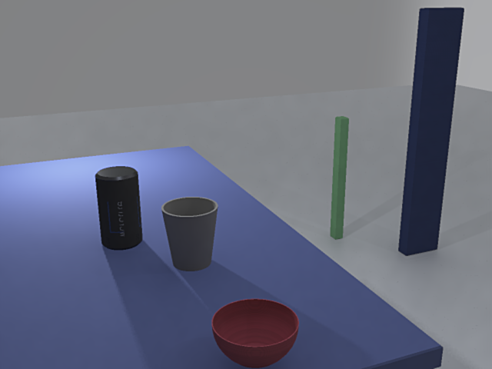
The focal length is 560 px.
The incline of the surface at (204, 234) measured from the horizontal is 82°.
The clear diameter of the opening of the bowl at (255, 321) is 9.2cm.
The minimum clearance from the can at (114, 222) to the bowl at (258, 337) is 29.5cm.
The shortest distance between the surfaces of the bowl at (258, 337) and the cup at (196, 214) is 16.9cm.
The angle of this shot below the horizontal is 19°.
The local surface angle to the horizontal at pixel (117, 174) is 2°.
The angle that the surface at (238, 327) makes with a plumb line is 37°.
